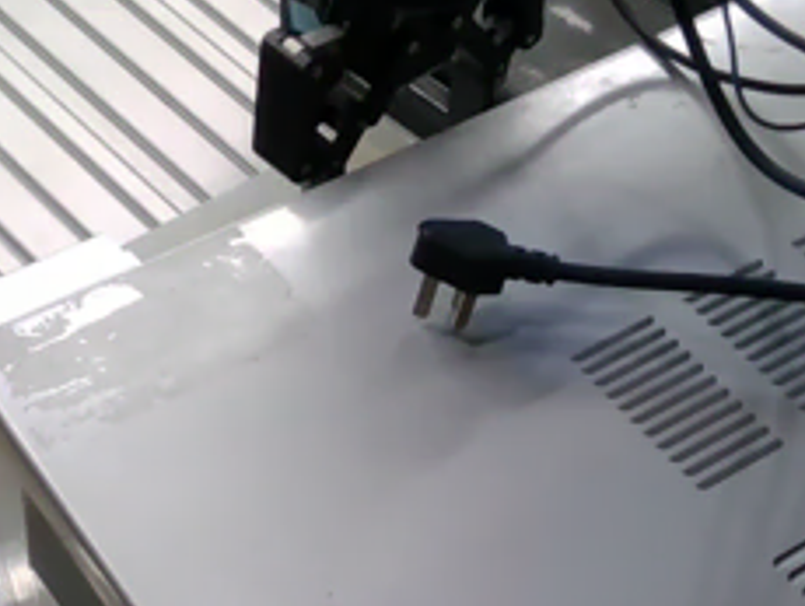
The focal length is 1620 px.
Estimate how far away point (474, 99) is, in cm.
74.0
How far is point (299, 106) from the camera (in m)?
0.65
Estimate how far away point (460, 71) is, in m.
0.74
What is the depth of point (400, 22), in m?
0.66
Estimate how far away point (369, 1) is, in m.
0.63
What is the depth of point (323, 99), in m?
0.68
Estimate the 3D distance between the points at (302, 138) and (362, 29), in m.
0.05
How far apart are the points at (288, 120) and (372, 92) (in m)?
0.04
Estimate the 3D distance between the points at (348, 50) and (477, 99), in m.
0.11
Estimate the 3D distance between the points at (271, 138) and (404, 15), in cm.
7.3
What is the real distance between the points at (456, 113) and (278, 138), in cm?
12.0
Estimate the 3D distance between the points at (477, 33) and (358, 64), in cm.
6.2
